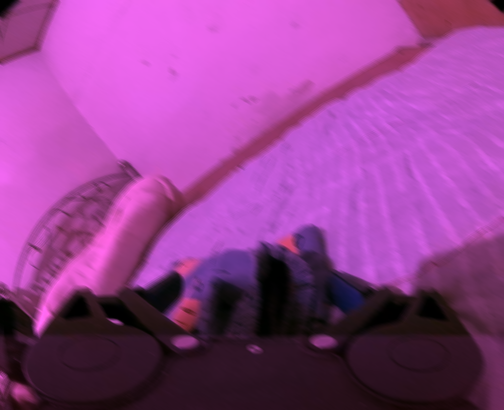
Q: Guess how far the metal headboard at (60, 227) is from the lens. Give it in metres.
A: 1.199
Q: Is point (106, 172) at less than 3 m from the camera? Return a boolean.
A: True
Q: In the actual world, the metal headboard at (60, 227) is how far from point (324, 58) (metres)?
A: 1.941
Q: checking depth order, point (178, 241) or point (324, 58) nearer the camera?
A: point (178, 241)
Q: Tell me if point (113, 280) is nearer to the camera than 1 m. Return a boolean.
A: True
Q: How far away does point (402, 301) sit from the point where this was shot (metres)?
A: 0.076
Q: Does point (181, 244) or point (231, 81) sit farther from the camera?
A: point (231, 81)
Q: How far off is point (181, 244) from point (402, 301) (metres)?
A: 0.499
